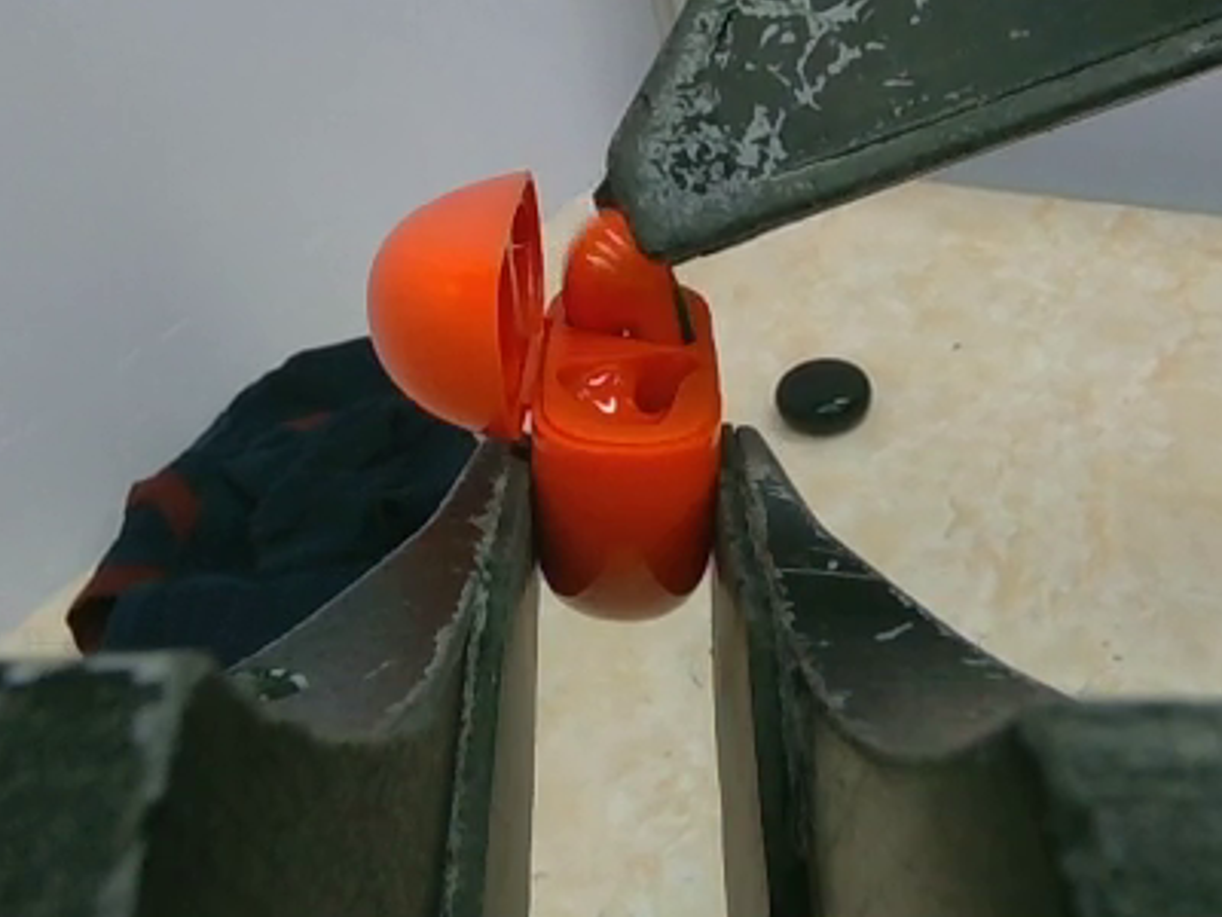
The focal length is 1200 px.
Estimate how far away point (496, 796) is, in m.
0.095
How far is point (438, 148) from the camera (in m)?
0.791
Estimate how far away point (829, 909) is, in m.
0.067
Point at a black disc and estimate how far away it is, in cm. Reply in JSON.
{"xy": [823, 389], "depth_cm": 60.9}
